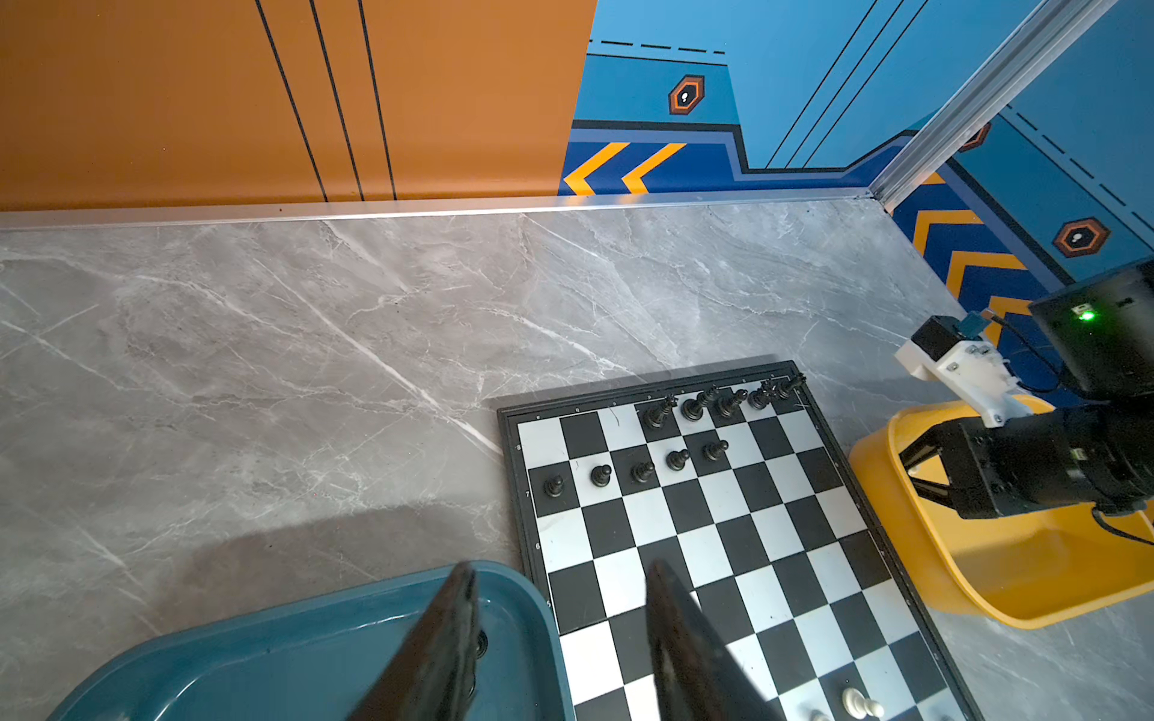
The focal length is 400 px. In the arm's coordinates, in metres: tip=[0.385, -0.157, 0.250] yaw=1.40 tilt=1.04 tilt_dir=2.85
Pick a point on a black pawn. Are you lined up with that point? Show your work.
Black pawn: pixel (715, 449)
Spot straight below the gripper: (493, 612)
Error right in the image ≈ 0.179 m
Error up in the image ≈ 0.111 m
Image right, in the arm's axes = (cos(yaw), sin(yaw)) = (cos(1.40), sin(1.40)) = (0.170, 0.985)
Image up, in the arm's axes = (-sin(yaw), cos(yaw)) = (-0.985, 0.170)
Move = error right * image right + error up * image up = 0.179 * (0.170, 0.985) + 0.111 * (-0.985, 0.170) = (-0.079, 0.195) m
Target = tip + move = (0.385, -0.157) + (-0.079, 0.195) = (0.306, 0.038) m
Length of the move = sqrt((-0.079)^2 + 0.195^2) = 0.210 m
Lined up (within 0.02 m)? 0.210 >= 0.02, so no
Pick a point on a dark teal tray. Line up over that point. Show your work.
Dark teal tray: pixel (290, 662)
Spot straight below the gripper: (493, 612)
Error right in the image ≈ -0.124 m
Error up in the image ≈ -0.024 m
Image right, in the arm's axes = (cos(yaw), sin(yaw)) = (cos(1.40), sin(1.40)) = (0.170, 0.985)
Image up, in the arm's axes = (-sin(yaw), cos(yaw)) = (-0.985, 0.170)
Move = error right * image right + error up * image up = -0.124 * (0.170, 0.985) + (-0.024) * (-0.985, 0.170) = (0.003, -0.126) m
Target = tip + move = (0.385, -0.157) + (0.003, -0.126) = (0.388, -0.283) m
Length of the move = sqrt(0.003^2 + (-0.126)^2) = 0.126 m
Lined up before the move (within 0.02 m)? 0.126 >= 0.02, so no
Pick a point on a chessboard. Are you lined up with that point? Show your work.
Chessboard: pixel (759, 521)
Spot straight below the gripper: (493, 612)
Error right in the image ≈ 0.215 m
Error up in the image ≈ 0.059 m
Image right, in the arm's axes = (cos(yaw), sin(yaw)) = (cos(1.40), sin(1.40)) = (0.170, 0.985)
Image up, in the arm's axes = (-sin(yaw), cos(yaw)) = (-0.985, 0.170)
Move = error right * image right + error up * image up = 0.215 * (0.170, 0.985) + 0.059 * (-0.985, 0.170) = (-0.022, 0.222) m
Target = tip + move = (0.385, -0.157) + (-0.022, 0.222) = (0.363, 0.065) m
Length of the move = sqrt((-0.022)^2 + 0.222^2) = 0.223 m
Lined up (within 0.02 m)? 0.223 >= 0.02, so no
